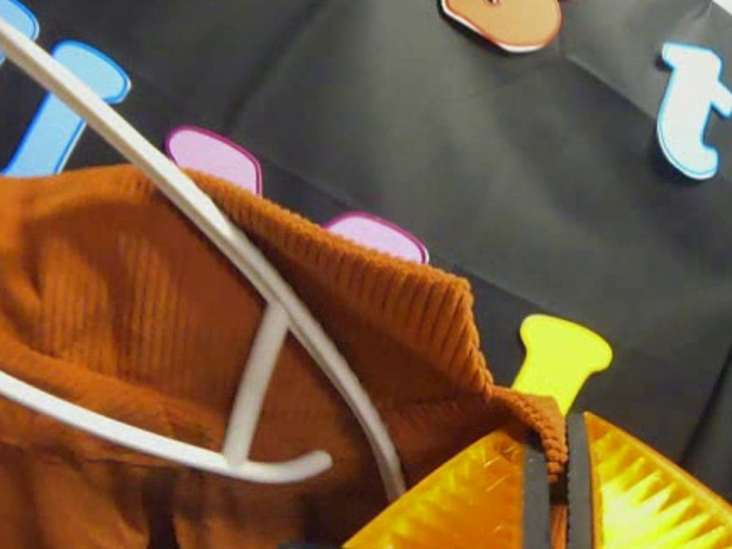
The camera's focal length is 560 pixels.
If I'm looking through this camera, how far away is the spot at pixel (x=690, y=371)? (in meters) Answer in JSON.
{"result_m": 0.743}
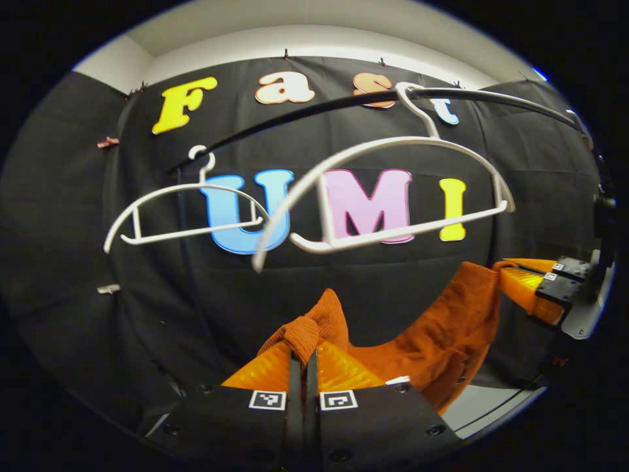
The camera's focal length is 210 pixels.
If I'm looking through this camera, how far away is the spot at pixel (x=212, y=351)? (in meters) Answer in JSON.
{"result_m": 0.715}
